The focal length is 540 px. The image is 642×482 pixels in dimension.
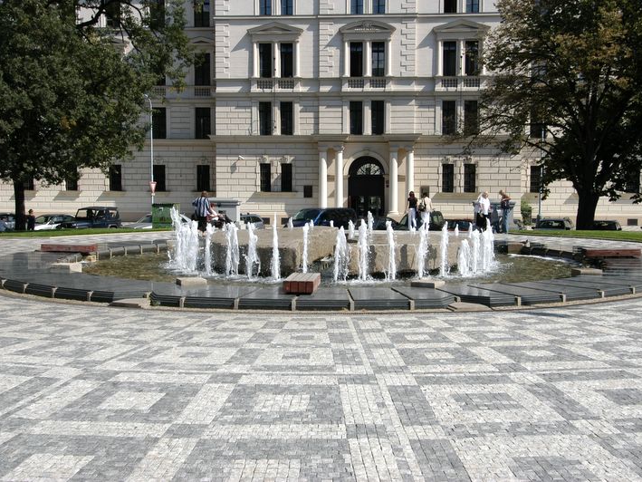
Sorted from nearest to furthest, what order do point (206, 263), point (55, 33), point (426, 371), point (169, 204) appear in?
point (426, 371), point (206, 263), point (55, 33), point (169, 204)

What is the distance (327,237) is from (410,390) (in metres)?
9.33

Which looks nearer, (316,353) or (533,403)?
(533,403)

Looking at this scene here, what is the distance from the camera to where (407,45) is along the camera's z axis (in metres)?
37.6

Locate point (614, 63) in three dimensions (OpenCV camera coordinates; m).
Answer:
(12.84, -7.75, 23.33)

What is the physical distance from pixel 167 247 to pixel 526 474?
16564 millimetres

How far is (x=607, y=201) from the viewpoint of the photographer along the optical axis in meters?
38.8

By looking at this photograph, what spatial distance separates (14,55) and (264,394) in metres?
23.6

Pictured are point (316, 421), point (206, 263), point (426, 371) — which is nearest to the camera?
point (316, 421)

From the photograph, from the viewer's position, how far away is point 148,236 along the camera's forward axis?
74.8 feet

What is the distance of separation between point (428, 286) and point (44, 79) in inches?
804

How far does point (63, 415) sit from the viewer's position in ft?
14.2

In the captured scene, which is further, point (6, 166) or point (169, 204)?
point (169, 204)

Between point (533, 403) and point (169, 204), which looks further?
point (169, 204)

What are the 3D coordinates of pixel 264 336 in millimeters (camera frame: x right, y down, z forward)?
(-714, 1216, 6880)

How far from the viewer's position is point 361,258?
12100 mm

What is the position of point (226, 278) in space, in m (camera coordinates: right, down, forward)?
(-2.12, 0.85, 12.21)

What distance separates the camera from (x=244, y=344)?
6451 millimetres

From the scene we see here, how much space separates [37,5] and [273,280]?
19.5m

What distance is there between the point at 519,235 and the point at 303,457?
21.7m

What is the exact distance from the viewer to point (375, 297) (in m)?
8.72

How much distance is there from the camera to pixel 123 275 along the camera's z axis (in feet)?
40.8

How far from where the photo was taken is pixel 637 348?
6154 mm
